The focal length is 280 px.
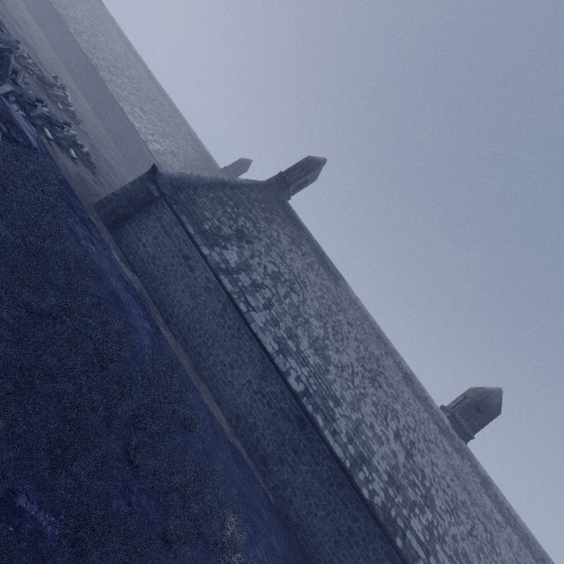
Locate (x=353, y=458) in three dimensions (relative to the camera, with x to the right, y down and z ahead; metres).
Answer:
(2.86, 7.03, 11.23)

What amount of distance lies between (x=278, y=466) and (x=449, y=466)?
412 inches

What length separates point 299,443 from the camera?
1105 cm

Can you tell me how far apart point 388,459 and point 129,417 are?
11418 millimetres

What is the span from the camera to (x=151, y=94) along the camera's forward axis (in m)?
37.4

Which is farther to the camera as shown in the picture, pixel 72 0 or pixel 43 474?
pixel 72 0

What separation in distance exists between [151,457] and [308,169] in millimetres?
18219

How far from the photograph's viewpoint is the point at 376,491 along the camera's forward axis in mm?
11047

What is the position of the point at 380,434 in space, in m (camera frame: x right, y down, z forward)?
(4.48, 6.96, 12.84)

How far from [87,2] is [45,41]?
15686 millimetres

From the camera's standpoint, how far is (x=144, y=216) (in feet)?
41.8

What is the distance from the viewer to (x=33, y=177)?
26.6 feet

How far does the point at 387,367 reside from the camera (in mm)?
16500

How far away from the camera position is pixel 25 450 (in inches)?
141

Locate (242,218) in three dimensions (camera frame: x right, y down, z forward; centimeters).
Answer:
(-214, -349, 1541)

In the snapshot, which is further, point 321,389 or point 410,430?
point 410,430

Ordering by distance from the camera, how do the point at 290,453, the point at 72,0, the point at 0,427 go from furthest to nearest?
the point at 72,0 > the point at 290,453 > the point at 0,427

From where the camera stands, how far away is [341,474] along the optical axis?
1087 centimetres

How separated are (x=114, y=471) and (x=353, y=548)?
10.2 m

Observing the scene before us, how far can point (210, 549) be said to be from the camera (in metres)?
5.93

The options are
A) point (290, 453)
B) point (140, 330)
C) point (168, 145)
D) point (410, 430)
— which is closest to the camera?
point (140, 330)

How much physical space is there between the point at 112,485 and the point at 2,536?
2100 mm

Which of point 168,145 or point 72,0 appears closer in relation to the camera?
point 168,145
